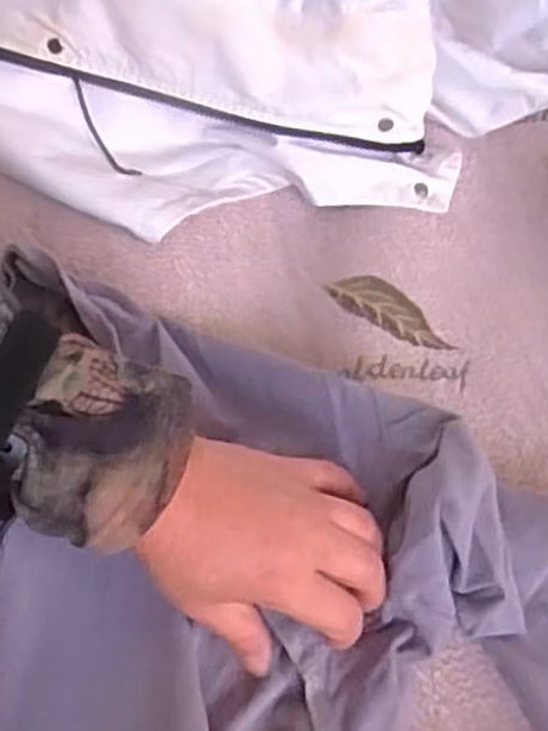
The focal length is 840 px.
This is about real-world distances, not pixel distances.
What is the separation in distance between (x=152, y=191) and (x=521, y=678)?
13.37 inches

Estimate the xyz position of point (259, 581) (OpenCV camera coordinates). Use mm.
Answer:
(-7, 91, 358)

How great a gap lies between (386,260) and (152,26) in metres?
0.20

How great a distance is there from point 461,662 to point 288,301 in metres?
0.23

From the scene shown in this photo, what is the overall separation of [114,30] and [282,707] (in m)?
0.39

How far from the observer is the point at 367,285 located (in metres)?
0.52

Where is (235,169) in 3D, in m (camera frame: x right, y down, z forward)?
(-0.027, -0.132, 0.561)

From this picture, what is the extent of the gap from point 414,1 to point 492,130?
11.7cm

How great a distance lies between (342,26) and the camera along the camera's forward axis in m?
0.52

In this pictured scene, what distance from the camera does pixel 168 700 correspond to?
378 mm

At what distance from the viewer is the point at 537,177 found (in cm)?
60.7

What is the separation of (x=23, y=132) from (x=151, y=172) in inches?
3.36

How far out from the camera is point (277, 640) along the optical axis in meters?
0.40

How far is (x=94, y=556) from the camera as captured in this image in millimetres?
410

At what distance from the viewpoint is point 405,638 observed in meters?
0.41

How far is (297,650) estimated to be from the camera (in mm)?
401

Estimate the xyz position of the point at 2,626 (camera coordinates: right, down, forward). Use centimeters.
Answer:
(-13.2, 12.6, 40.0)

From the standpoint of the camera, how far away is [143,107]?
0.55m
